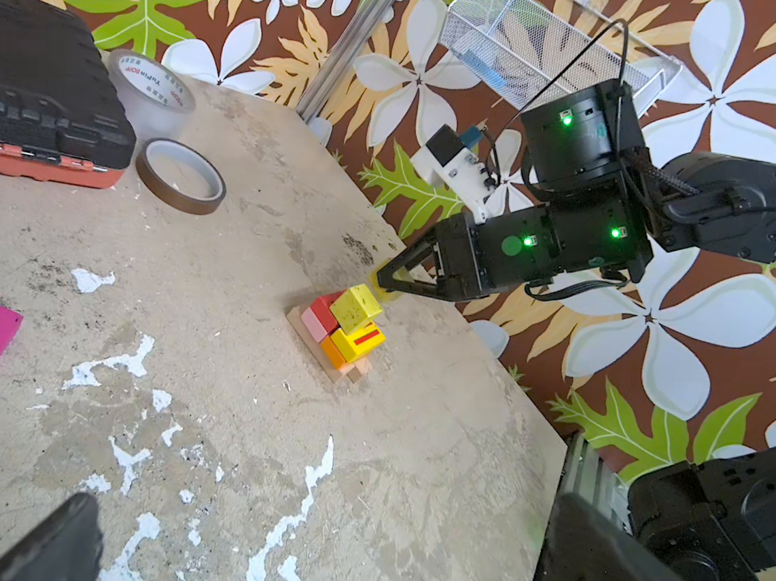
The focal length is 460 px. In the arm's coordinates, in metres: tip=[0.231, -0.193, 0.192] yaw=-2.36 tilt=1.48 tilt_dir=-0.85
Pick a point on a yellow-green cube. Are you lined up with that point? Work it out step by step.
Yellow-green cube: pixel (357, 306)
Going straight down, the gripper lands: below the image
Gap right in the image ≈ 0.114 m
Gap up in the image ≈ 0.261 m
Image right, in the arm's axes = (cos(yaw), sin(yaw)) = (cos(-2.36), sin(-2.36)) = (-0.710, -0.704)
Image up, in the arm's axes = (-sin(yaw), cos(yaw)) = (0.704, -0.710)
Move = gap right × image right + gap up × image up = 0.114 × (-0.710, -0.704) + 0.261 × (0.704, -0.710) = (0.103, -0.266) m
New position = tip + move = (0.231, -0.193) + (0.103, -0.266) = (0.334, -0.459) m
Distance to move = √(0.103² + (-0.266)²) = 0.285 m
Lined up (within 0.02 m)? 0.285 ≥ 0.02, so no
